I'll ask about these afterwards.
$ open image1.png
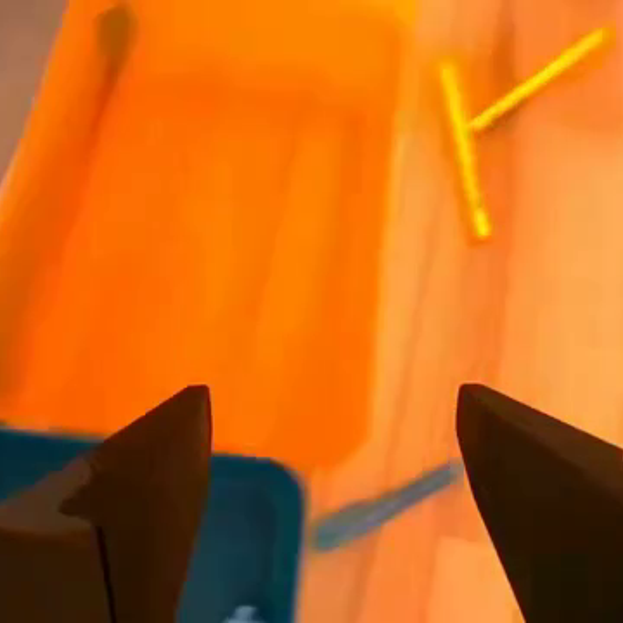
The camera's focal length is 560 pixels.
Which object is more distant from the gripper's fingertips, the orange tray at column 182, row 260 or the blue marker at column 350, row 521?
The orange tray.
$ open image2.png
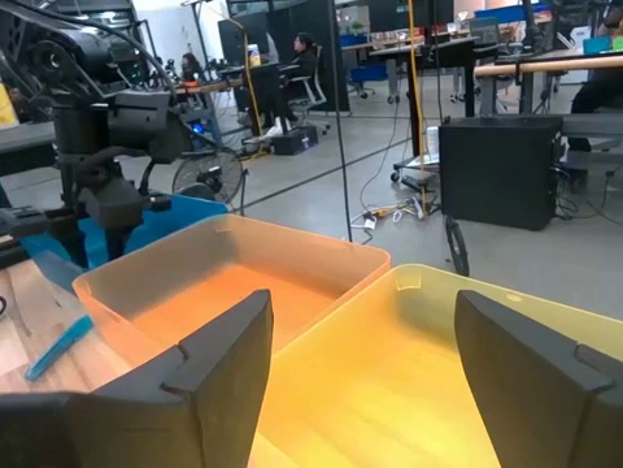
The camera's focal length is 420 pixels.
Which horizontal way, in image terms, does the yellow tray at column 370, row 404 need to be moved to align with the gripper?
Left.
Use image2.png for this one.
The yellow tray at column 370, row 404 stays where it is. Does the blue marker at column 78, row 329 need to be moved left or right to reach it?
Right.
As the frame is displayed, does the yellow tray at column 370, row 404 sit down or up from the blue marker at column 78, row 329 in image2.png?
Down.
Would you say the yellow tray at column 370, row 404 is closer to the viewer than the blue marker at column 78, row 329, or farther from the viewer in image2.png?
Closer.
